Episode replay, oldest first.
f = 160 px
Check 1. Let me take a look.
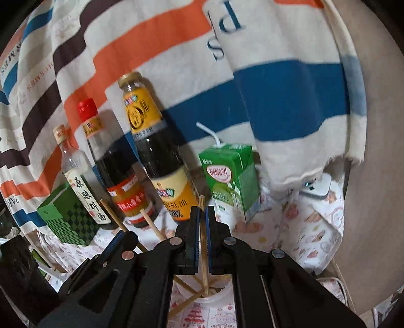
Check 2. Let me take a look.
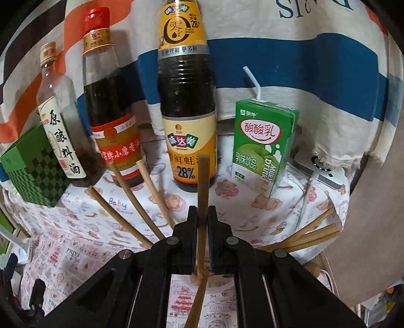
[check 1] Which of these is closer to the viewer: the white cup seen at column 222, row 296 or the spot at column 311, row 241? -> The white cup seen at column 222, row 296
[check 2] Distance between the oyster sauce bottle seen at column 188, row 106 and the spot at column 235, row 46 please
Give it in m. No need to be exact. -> 0.09 m
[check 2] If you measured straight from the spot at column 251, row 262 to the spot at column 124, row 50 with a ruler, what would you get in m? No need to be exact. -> 0.26 m
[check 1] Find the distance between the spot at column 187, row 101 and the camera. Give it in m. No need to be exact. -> 0.20 m
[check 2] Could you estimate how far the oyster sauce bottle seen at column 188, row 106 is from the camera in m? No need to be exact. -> 0.13 m
